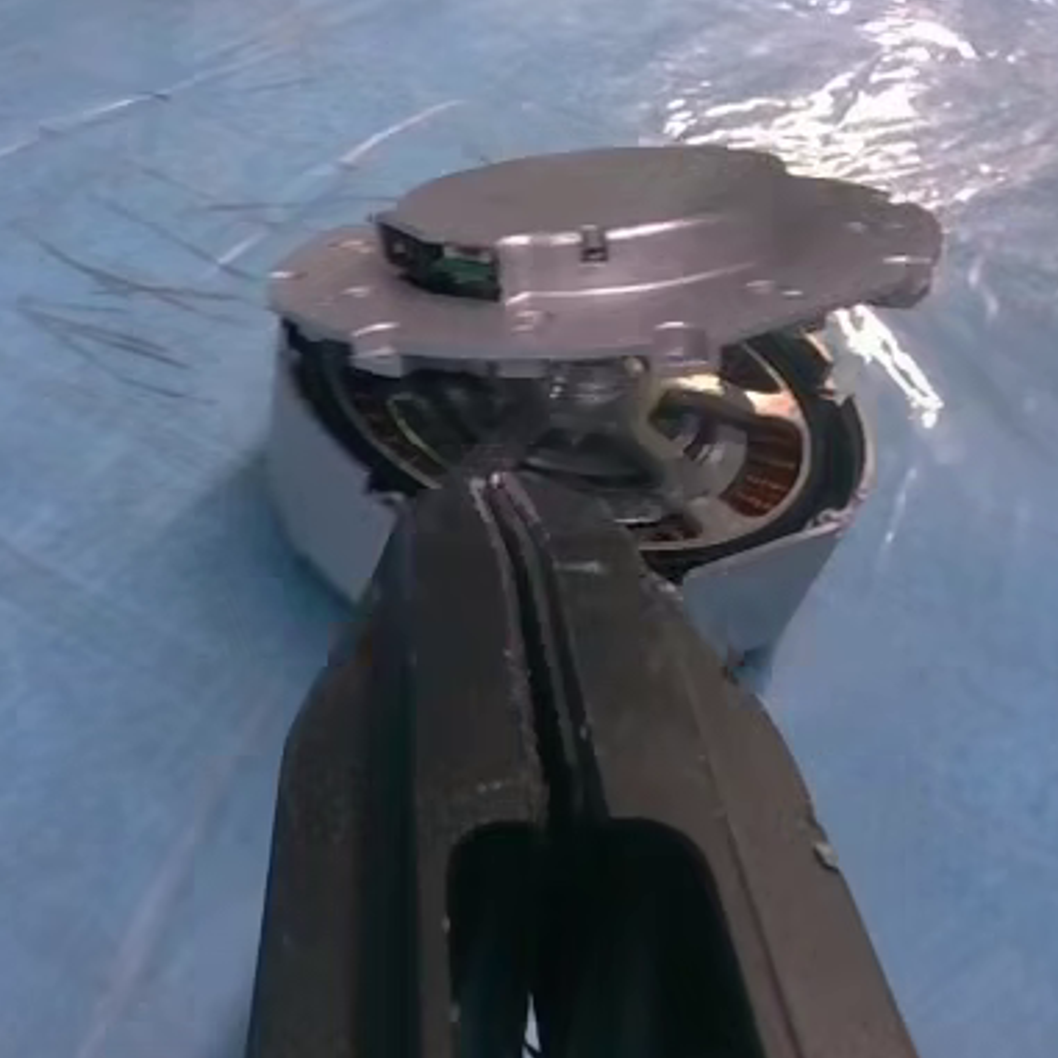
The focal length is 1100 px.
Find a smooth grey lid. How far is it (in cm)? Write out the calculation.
Pixel: (651, 245)
Endpoints: (292, 255), (939, 255)
Size in the image = 939 - 292 = 647 px
Physical size ≈ 9.3 cm
Depth = focal length × physical size / size in the image = 1100 × 9.3 / 647 = 15.8 cm
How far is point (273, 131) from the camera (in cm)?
30.3
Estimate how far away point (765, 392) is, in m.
0.18
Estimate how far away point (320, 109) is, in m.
0.32
